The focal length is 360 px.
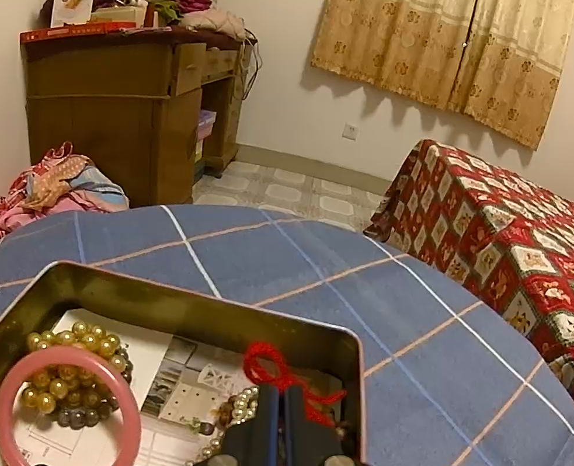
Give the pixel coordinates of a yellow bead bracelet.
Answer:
[77,341]

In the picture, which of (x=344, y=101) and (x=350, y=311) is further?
(x=344, y=101)

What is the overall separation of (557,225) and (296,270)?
2.904 ft

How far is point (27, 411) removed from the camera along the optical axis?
0.145 m

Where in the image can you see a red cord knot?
(267, 365)

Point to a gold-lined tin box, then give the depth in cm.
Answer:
(194, 308), 20.4 cm

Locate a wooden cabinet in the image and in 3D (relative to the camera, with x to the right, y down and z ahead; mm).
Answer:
[125, 104], at (-498, -430, 1007)

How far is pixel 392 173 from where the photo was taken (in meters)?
2.261

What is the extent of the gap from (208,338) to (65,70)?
3.900ft

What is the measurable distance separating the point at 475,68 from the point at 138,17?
69.52 inches

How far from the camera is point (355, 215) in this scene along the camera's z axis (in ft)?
6.415

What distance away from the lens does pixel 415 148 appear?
1.364 meters

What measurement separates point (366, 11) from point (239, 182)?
125.7 centimetres

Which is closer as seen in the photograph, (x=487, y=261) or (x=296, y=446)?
(x=296, y=446)

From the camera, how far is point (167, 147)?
1137 mm

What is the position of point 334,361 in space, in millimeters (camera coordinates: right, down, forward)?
(30, 78, 208)

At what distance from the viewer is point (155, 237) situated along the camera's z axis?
30.7 centimetres

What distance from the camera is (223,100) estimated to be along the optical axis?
68.86 inches

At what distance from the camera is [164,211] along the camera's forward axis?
0.347 m

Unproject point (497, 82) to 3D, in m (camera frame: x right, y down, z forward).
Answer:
(1.242, -0.973, 1.752)

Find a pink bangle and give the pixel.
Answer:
(69, 425)

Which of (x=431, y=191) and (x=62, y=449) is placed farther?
(x=431, y=191)
